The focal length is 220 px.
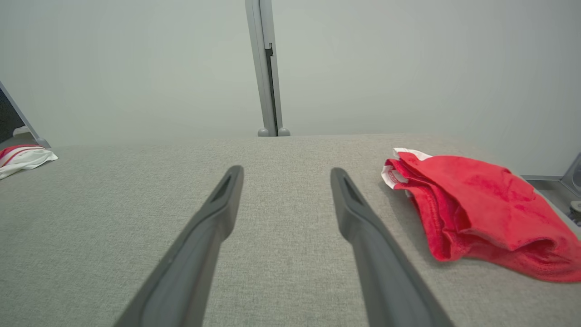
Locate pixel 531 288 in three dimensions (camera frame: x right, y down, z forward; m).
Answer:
(0.213, 0.113, 0.180)

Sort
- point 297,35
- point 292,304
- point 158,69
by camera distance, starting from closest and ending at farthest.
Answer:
point 292,304 < point 297,35 < point 158,69

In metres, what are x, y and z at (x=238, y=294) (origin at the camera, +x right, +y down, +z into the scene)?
(-0.046, 0.119, 0.195)

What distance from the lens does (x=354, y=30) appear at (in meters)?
0.55

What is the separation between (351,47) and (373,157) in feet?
1.21

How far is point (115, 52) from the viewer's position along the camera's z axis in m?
0.65

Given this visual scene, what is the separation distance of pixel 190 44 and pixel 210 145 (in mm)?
365

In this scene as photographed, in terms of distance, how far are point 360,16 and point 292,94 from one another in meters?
0.26

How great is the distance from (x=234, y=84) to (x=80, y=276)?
57.5 centimetres

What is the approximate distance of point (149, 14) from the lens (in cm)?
58.2

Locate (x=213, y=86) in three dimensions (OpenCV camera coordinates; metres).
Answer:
(-0.234, -0.229, 0.679)

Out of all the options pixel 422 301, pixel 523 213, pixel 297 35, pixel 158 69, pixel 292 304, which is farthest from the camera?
pixel 158 69

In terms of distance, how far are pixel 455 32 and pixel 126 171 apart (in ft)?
2.56

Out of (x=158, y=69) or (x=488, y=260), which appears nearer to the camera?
(x=488, y=260)

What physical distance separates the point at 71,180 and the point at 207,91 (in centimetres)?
42.8

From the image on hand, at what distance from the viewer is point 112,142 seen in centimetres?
84.6

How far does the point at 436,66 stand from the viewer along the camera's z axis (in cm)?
57.5

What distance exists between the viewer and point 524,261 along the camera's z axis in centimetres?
18.7

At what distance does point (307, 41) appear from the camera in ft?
1.91

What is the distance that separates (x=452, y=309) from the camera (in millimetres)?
175

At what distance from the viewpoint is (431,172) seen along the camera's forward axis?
0.793ft

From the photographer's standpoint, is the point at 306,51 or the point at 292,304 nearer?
the point at 292,304
